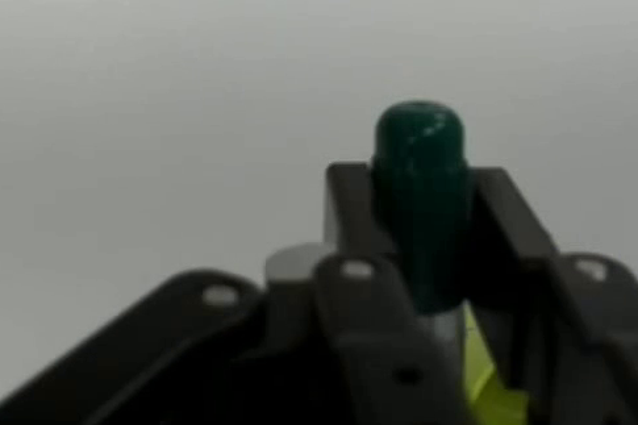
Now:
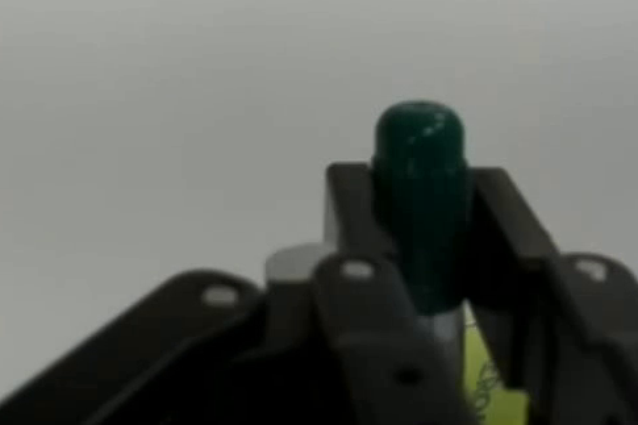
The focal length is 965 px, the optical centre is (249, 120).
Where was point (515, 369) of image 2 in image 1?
on the gripper
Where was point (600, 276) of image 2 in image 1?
on the gripper
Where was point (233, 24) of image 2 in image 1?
[223, 35]
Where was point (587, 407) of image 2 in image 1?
on the gripper
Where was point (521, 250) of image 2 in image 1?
on the gripper
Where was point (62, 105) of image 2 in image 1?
[63, 118]
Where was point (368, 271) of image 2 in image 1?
on the gripper
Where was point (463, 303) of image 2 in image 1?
on the gripper
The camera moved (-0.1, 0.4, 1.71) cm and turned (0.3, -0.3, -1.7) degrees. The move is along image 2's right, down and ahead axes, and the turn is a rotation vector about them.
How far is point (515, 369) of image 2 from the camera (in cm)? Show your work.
Match in image 1: it moves with the camera, so can't triangulate
Depth by eye ≈ 14.2 cm
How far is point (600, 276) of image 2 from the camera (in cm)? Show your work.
Match in image 1: it moves with the camera, so can't triangulate
Depth by eye ≈ 12.7 cm
